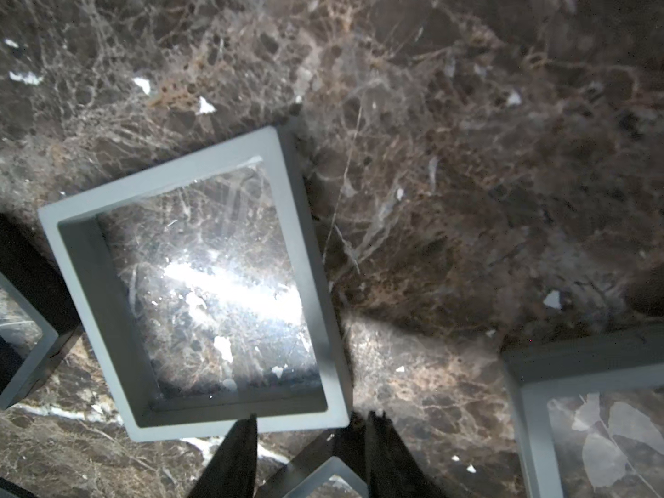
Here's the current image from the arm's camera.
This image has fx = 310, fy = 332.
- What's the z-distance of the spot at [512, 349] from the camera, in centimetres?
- Roughly 12.7 cm.
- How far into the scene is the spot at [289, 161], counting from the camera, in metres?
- The depth is 0.107 m.
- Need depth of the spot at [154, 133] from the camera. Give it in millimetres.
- About 125 mm.
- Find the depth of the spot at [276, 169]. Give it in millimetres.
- Depth: 103 mm.
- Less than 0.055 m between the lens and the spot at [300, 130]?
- nope
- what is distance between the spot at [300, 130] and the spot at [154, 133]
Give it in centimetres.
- 6.3 cm
